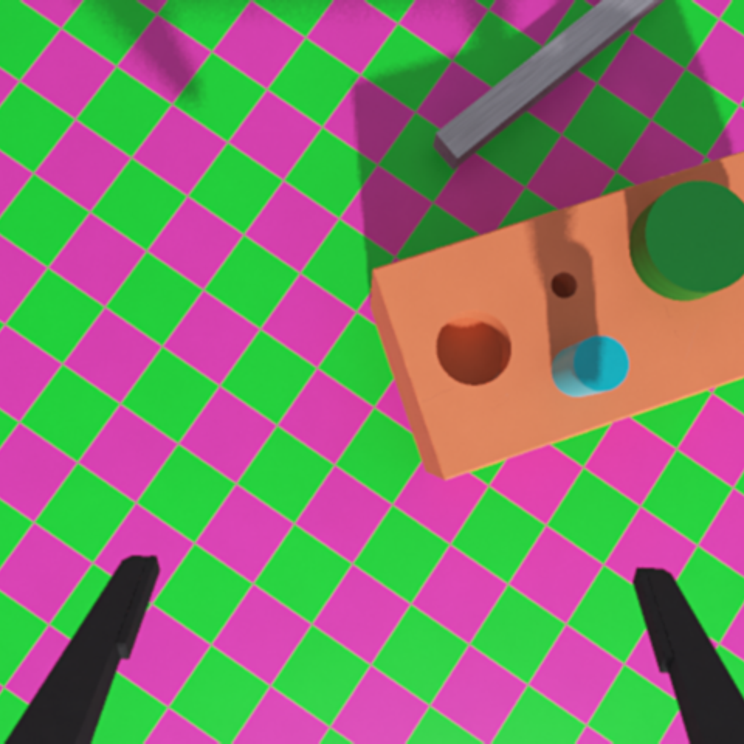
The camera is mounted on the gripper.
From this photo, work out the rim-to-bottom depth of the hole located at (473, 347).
about 1.3 cm
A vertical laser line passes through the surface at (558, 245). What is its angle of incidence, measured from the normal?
about 0 deg
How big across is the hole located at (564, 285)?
about 0.7 cm
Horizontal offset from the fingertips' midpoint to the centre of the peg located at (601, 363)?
about 6.8 cm
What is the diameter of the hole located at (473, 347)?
about 2.1 cm
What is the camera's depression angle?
about 85 deg
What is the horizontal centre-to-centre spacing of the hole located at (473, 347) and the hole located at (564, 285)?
about 3.1 cm
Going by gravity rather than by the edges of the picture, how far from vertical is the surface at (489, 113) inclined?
about 90 deg
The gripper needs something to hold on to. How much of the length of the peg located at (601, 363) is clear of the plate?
about 2.1 cm
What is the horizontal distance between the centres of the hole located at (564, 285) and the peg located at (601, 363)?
about 2.4 cm
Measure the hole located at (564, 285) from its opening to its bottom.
about 1.0 cm
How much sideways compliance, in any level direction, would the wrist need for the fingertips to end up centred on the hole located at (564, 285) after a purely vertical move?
about 8.4 cm
